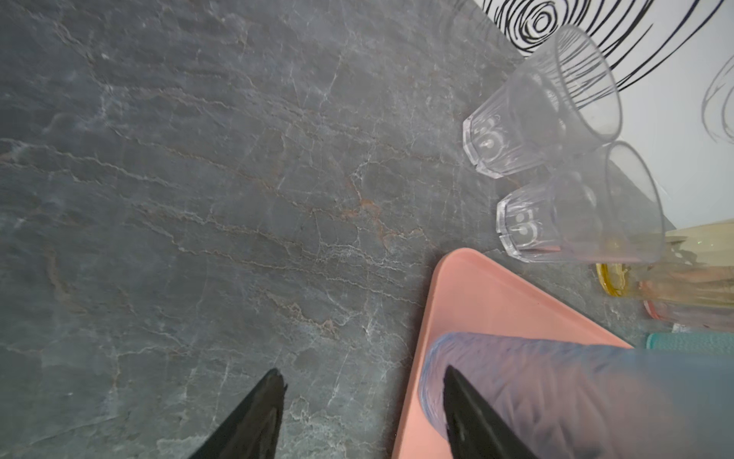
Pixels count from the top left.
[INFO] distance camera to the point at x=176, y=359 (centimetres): 12.8
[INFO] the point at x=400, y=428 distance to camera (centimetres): 16.4
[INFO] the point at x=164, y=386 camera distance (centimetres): 12.4
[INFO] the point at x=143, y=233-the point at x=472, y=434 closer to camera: point at x=472, y=434
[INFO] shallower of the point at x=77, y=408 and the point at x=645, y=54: point at x=77, y=408
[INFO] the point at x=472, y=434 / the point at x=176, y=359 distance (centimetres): 13.6
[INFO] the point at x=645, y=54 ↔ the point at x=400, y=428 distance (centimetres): 49.4
